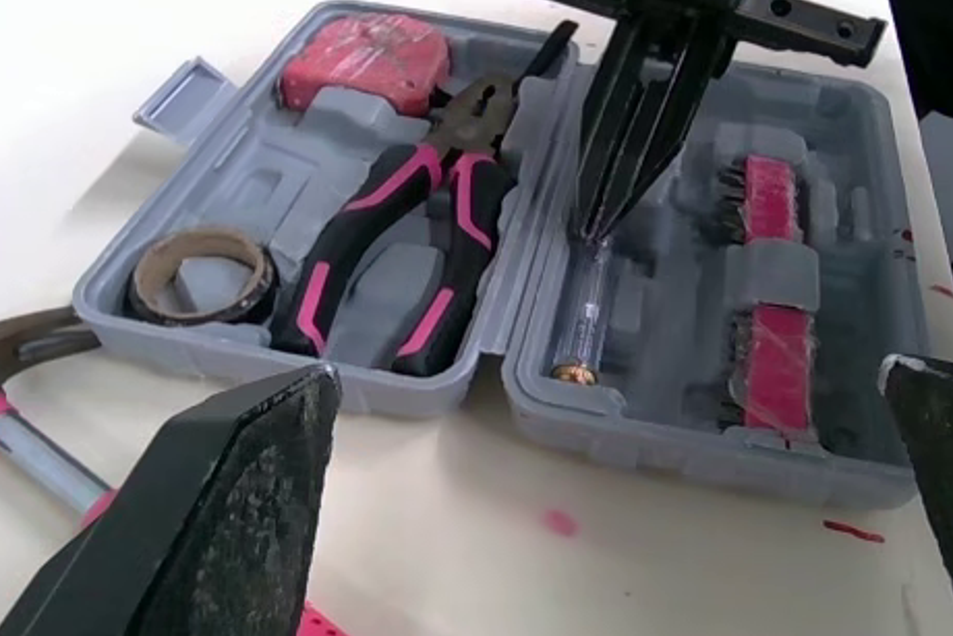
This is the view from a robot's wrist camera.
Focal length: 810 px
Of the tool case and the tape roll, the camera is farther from the tool case.
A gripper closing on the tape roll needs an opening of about four centimetres.
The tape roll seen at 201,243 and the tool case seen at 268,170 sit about five centimetres from each other.
